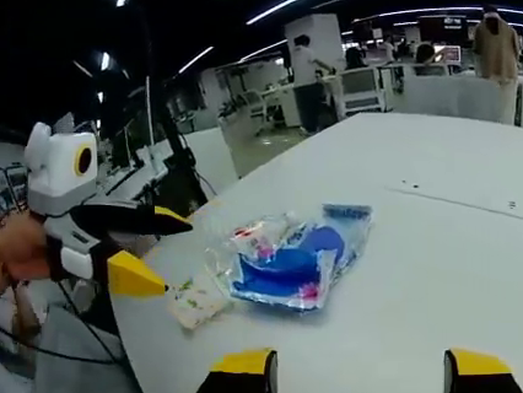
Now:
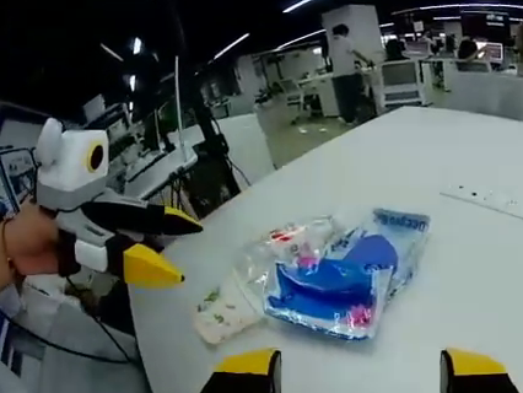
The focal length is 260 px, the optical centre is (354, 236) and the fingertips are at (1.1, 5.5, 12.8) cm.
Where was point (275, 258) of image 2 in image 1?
[238, 250]
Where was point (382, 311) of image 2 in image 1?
[330, 287]
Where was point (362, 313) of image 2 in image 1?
[312, 289]
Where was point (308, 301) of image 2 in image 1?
[267, 283]
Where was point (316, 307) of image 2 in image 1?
[273, 287]
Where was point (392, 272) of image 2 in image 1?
[337, 254]
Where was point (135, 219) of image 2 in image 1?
[126, 220]
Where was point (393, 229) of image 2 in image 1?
[340, 220]
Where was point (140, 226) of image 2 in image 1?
[131, 227]
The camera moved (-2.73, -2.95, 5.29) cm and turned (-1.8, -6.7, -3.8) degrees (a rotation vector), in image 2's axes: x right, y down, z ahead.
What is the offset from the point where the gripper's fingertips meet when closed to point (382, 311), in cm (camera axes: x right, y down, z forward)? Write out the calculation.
Match in image 1: (330, 287)
Lens distortion: small
Without the rotation = (330, 287) rotated by (1.8, 6.7, 3.8) degrees = (357, 278)
Disparity in y = 278 − 311 = -33 px
Pixels from centre = 278 − 236 = 42 px
Depth = (focal length × move down − pixels from centre × move ahead) / disparity = (260 × (-2.95) − 42 × 5.29) / (-33) = (-767 − 222.18) / (-33) = -989.18 / (-33) = 30.0 cm
Right of the camera ≈ 3.4 cm
Down from the camera ≈ 9.0 cm
From the fingertips = (right, down, depth) − fingertips = (3.4, 9.0, 30.0) − (1.1, 5.5, 12.8) = (2.3, 3.5, 17.2) cm
Would closing now pinch that exact spot? no
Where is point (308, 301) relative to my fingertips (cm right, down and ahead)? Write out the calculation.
Match in image 1: (267, 283)
Lens distortion: small
Without the rotation = (267, 283) rotated by (1.8, 6.7, 3.8) degrees = (297, 269)
Disparity in y = 269 − 301 = -32 px
Pixels from centre = 269 − 236 = 33 px
Depth = (focal length × move down − pixels from centre × move ahead) / disparity = (260 × (-2.95) − 33 × 5.29) / (-32) = (-767 − 174.57) / (-32) = -941.57 / (-32) = 29.4 cm
Right of the camera ≈ -5.3 cm
Down from the camera ≈ 7.6 cm
From the fingertips = (right, down, depth) − fingertips = (-5.3, 7.6, 29.4) − (1.1, 5.5, 12.8) = (-6.4, 2.1, 16.6) cm
Would closing now pinch that exact spot? no
